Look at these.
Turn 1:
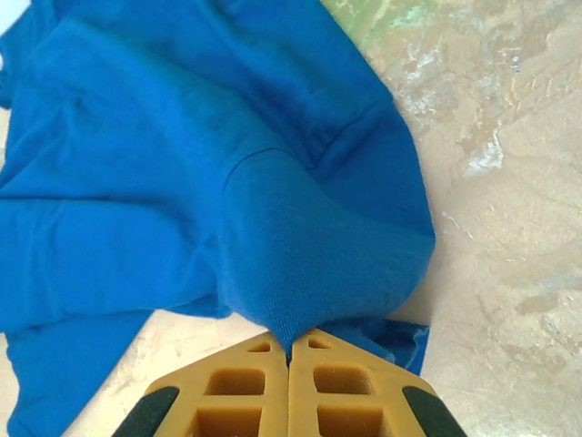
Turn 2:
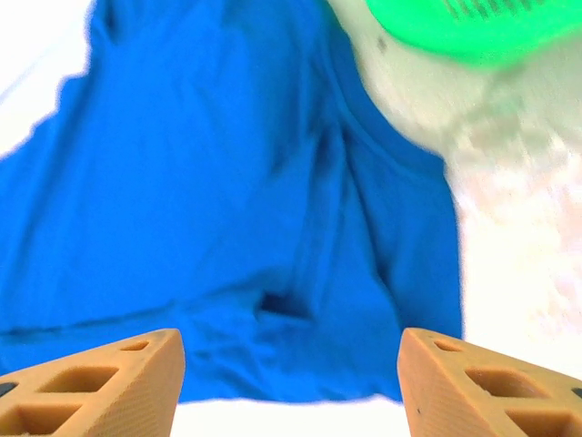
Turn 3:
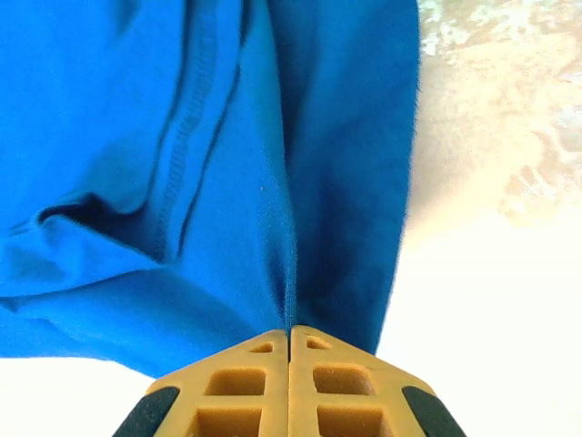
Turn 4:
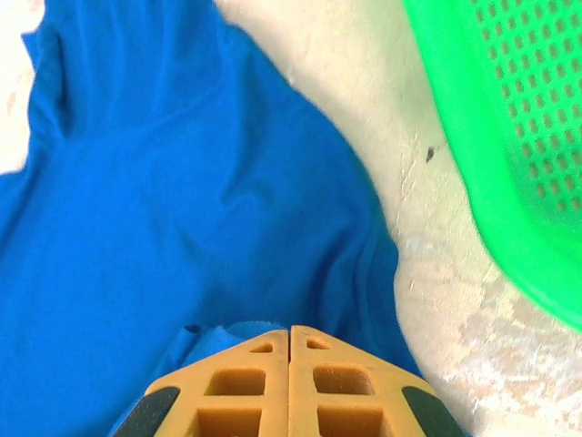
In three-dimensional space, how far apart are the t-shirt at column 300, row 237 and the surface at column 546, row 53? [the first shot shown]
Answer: roughly 17.1 centimetres
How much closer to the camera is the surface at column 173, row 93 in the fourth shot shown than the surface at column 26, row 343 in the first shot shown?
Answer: 11.7 centimetres
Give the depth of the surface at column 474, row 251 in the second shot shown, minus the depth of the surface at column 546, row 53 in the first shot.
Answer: 3.5 centimetres
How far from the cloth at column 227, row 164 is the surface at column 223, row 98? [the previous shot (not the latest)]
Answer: roughly 2.8 centimetres
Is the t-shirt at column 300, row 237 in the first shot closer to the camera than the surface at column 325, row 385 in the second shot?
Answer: yes
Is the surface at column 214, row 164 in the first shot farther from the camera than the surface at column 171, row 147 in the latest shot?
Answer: no
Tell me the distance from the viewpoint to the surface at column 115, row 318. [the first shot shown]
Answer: roughly 32.4 centimetres
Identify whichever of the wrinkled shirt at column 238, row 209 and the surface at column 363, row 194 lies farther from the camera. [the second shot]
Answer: the wrinkled shirt at column 238, row 209
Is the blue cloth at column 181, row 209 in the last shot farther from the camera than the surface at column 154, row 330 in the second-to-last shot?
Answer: yes
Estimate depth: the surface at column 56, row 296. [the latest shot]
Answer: roughly 29.5 centimetres
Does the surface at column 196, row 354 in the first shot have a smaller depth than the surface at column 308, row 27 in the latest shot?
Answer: no
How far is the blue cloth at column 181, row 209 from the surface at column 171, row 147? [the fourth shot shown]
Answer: roughly 4.8 centimetres
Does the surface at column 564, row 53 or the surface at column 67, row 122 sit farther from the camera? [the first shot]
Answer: the surface at column 67, row 122
